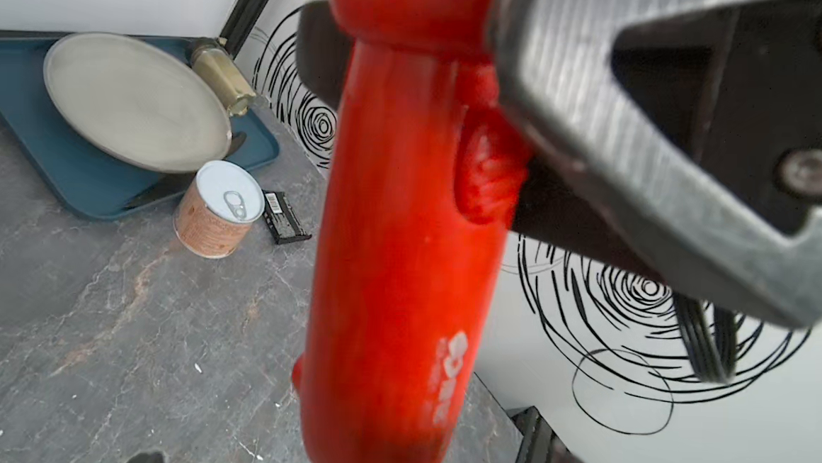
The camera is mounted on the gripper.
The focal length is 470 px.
From the white-lidded tan can @ (222, 200), the spot where the blue tray @ (95, 182) is lies, in the camera's frame, 12 cm to the left, 2 cm up and 1 cm back.
In the camera's frame, moving the white-lidded tan can @ (222, 200) to where the pale plate @ (128, 96) is takes 13 cm to the left, 11 cm up and 7 cm forward.
